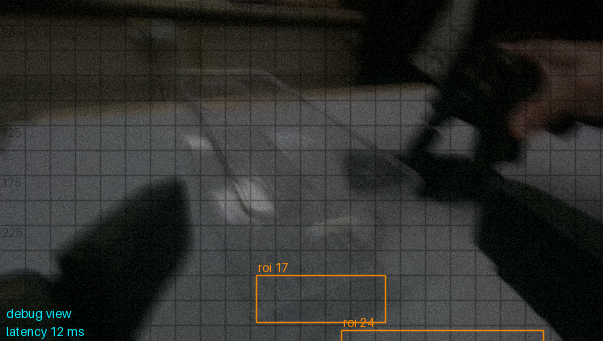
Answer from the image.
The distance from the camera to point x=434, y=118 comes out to 33cm.
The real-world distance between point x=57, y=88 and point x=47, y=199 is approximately 128cm.
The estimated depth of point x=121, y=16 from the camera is 96cm.
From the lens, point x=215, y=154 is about 17cm away.
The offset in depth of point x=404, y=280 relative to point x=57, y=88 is -101cm.
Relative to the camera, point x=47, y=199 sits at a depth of 25cm.
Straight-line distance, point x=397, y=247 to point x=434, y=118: 17cm.
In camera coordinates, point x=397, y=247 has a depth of 23cm.
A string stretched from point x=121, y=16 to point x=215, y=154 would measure 106cm.
